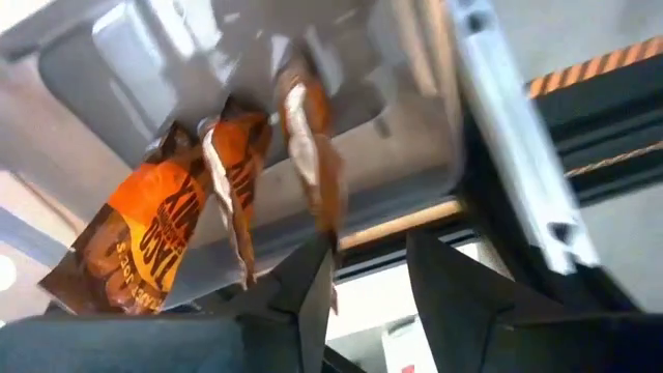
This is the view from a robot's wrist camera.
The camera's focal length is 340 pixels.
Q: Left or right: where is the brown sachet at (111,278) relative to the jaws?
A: left
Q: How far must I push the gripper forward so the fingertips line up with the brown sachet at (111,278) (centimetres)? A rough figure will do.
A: roughly 1 cm
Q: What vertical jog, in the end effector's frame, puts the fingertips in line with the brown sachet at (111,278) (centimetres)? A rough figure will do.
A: down: 2 cm
